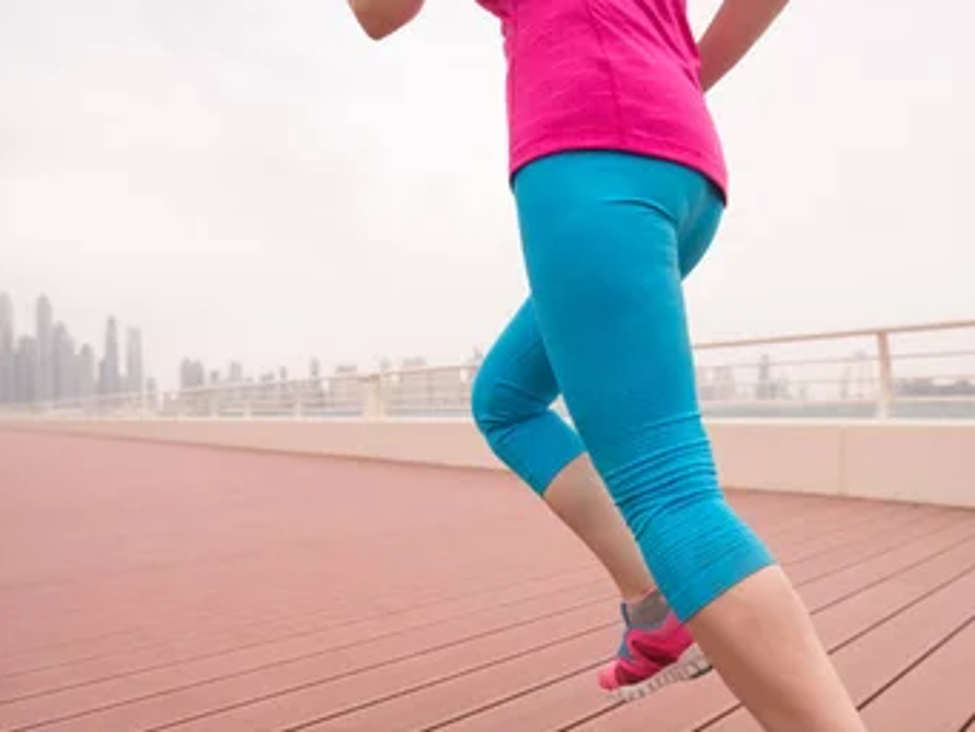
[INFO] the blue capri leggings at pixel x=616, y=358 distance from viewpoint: 82.0 cm
